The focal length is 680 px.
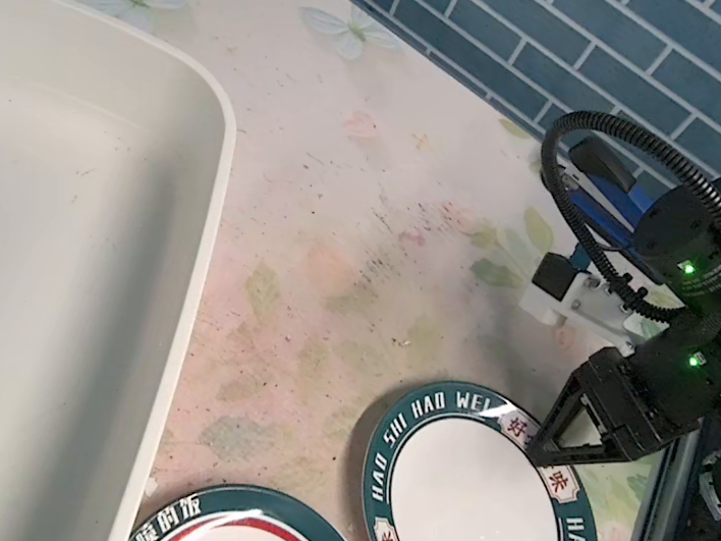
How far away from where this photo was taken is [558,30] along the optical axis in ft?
2.52

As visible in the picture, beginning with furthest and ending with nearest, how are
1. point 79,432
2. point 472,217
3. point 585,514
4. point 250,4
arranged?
1. point 250,4
2. point 472,217
3. point 585,514
4. point 79,432

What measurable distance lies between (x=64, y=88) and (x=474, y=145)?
16.03 inches

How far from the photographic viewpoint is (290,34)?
0.71 metres

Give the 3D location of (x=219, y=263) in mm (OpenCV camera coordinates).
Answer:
(-114, -4, 534)

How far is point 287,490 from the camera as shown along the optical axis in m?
0.46

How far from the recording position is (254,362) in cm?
50.2

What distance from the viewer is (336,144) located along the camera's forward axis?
65.2 centimetres

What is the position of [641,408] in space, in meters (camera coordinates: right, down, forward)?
(0.179, 0.083, 0.463)

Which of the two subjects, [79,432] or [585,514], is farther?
[585,514]

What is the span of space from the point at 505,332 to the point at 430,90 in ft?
0.91

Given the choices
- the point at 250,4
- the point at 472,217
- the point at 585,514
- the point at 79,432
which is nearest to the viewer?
the point at 79,432

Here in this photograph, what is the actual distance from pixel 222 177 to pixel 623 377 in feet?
0.97

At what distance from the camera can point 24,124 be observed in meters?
0.52

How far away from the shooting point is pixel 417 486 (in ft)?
1.64

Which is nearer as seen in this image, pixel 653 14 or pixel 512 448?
pixel 512 448

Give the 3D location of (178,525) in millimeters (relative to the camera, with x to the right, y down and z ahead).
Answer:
(-113, 146, 415)

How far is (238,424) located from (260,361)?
49 mm

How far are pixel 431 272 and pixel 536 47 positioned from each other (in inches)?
12.83

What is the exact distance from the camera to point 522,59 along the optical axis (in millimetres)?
807

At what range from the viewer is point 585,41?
0.76 m

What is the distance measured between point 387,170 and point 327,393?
0.23 m

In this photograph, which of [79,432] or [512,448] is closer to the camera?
[79,432]
